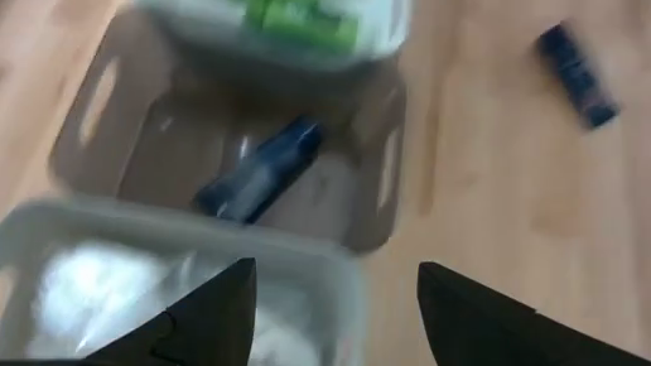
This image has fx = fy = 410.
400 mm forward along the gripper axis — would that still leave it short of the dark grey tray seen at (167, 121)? Nope
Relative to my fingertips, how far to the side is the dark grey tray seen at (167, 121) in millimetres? Left 118 mm
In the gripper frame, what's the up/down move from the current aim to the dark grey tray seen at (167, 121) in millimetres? Up 7 mm
